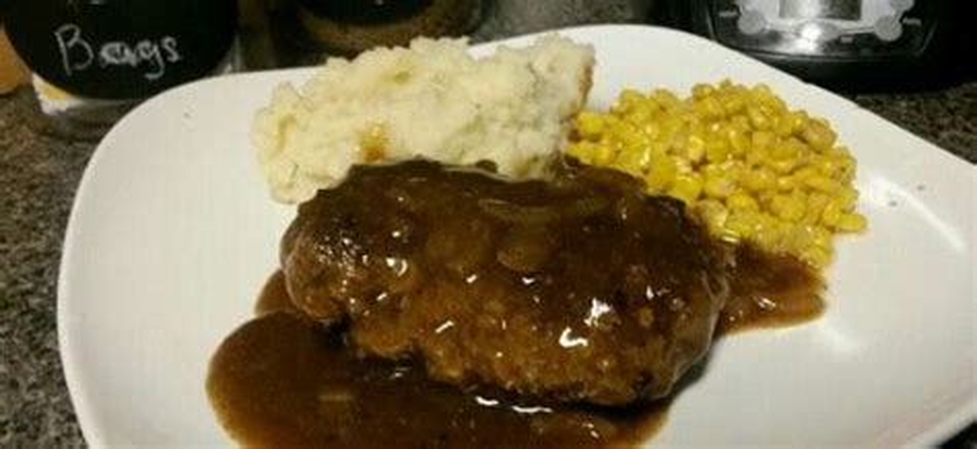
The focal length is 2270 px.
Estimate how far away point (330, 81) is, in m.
0.742
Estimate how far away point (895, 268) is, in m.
0.694
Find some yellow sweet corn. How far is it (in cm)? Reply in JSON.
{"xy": [732, 163], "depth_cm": 73.5}
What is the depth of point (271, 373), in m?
0.656
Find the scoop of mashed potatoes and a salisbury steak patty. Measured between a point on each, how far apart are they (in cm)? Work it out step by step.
Scoop of mashed potatoes: at (421, 110), depth ≈ 72.1 cm
Salisbury steak patty: at (510, 277), depth ≈ 63.8 cm
Gap in the image plane ≈ 5.8 cm
Depth gap = 72.1 − 63.8 = 8.3 cm
Total distance = √(gap in the image plane² + depth gap²) = √(5.8² + 8.3²) = 10.1 cm
